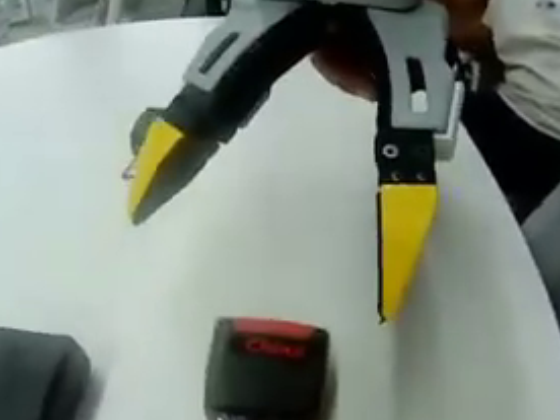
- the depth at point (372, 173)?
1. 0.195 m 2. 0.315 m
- 2
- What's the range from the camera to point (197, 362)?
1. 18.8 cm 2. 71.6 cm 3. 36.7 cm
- 1
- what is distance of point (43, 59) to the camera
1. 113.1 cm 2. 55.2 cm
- 2
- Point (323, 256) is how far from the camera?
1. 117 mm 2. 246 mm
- 2
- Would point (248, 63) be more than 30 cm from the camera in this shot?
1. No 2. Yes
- 1
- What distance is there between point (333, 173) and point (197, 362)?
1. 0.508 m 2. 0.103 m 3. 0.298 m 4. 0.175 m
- 4
